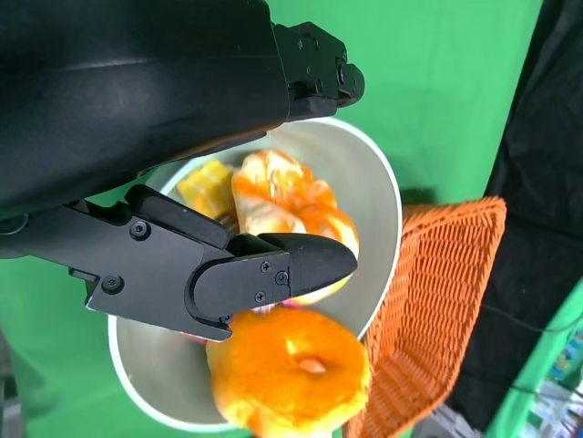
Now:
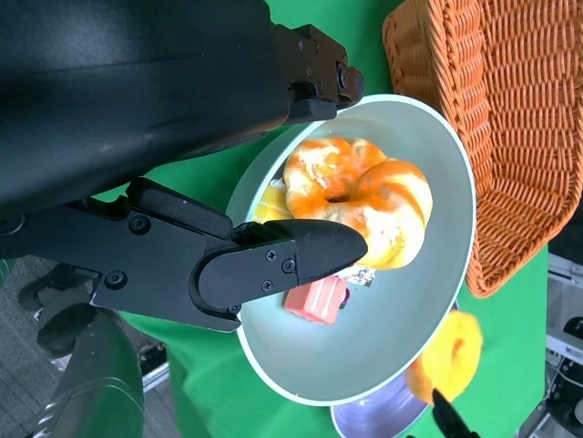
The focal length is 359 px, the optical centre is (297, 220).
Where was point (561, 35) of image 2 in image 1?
[468, 274]
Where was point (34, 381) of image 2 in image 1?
out of view
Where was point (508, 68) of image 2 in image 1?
[429, 276]
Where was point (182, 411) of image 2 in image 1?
out of view
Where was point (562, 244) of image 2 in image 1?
hidden
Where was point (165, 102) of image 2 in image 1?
on the gripper
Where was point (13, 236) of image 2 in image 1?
on the gripper
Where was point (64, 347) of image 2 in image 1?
out of view
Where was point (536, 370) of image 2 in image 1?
out of view
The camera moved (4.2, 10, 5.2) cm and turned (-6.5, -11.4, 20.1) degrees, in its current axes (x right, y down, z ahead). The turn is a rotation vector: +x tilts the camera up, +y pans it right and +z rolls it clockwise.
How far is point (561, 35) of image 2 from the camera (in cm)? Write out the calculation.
Same point in image 1: (468, 274)
Lens distortion: small
Without the rotation = (468, 274) rotated by (6.5, 11.4, -20.1) degrees = (567, 155)
Disparity in y = 155 − 35 = 120 px
Pixels from centre = 155 − 220 = -65 px
Depth = (focal length × move down − pixels from centre × move ahead) ÷ disparity = (359 × 10 − (-65) × 5.2) ÷ 120 = (3590 − (-338)) ÷ 120 = 3928 ÷ 120 = 32.7 cm
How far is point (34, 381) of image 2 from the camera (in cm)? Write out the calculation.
Same point in image 1: out of view, so can't triangulate
Estimated depth ≈ 85.3 cm
